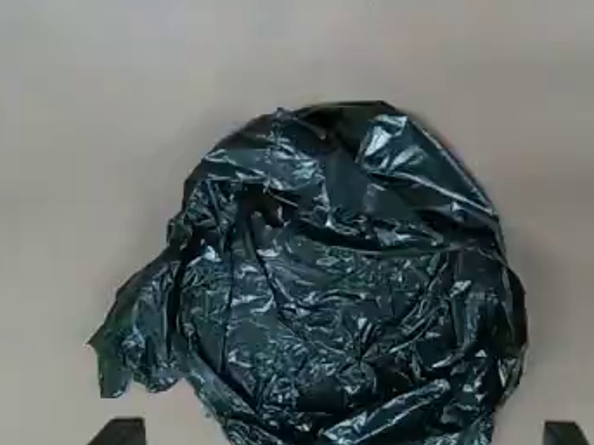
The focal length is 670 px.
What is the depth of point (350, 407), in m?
0.651
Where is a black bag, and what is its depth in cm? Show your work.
Location: (333, 295)
Opposite edges: (178, 215), (514, 386)
Span in pixels = sqrt((514 - 178)**2 + (386 - 215)**2) = 377 px
Real span ~ 33.0 cm
Depth = focal length * real span / span in pixels = 670 * 33.0 / 377 = 58.6 cm
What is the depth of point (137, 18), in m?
0.552
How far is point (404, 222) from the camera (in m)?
0.507
